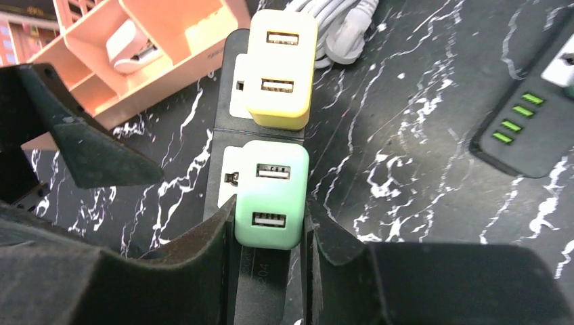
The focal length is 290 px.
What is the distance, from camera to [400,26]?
0.259 metres

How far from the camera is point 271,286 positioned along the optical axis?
15.2cm

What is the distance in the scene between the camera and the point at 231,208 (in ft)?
0.394

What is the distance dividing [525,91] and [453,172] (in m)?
0.076

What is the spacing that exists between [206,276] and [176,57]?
0.287m

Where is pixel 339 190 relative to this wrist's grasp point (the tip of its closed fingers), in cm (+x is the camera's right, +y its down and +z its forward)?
(5.7, 0.6, 13.1)

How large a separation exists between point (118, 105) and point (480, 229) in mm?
387

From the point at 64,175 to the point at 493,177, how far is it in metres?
0.533

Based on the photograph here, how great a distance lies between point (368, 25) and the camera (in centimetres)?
24.4

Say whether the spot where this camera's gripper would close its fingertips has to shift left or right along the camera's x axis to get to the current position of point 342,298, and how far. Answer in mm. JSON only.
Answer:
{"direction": "right", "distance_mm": 18}

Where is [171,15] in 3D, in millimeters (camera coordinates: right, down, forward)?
(-123, -160, 309)

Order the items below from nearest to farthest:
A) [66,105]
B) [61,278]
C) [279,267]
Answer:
[61,278] < [279,267] < [66,105]

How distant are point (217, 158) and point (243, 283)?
0.215 feet

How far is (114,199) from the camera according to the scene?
0.391 meters

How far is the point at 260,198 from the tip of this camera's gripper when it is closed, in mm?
42

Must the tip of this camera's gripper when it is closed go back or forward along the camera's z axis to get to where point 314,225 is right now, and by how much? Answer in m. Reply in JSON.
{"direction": "back", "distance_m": 0.049}

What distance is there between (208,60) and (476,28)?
0.812 feet

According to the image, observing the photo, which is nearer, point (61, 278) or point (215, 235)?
point (61, 278)

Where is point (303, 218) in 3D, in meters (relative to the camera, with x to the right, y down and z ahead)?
(0.006, 0.021, 0.117)

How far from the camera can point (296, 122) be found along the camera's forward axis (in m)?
0.121

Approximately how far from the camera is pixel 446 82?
0.246 m

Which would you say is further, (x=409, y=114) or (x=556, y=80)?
(x=409, y=114)

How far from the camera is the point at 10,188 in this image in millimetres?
204

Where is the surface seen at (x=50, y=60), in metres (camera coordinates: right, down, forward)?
(-0.253, -0.112, 0.309)

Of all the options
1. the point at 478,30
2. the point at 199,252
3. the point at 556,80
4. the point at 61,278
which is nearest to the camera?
the point at 61,278

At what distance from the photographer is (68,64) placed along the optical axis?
1.052 feet

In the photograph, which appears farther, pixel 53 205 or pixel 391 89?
pixel 53 205
